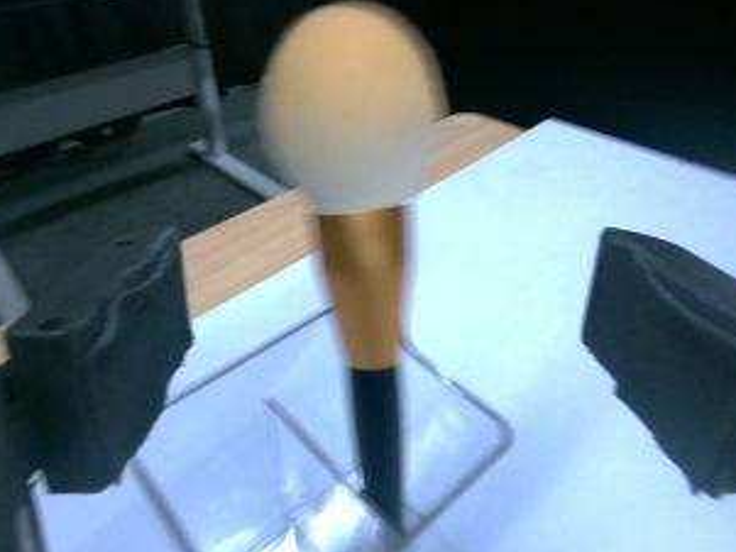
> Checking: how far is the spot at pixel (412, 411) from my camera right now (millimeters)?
Approximately 168 mm.
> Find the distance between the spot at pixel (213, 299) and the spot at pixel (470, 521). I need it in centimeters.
~20.2 cm
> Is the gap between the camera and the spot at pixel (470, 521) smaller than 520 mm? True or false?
True
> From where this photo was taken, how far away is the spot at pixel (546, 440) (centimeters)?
Maybe 24.2 cm.
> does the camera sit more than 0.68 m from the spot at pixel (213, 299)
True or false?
False
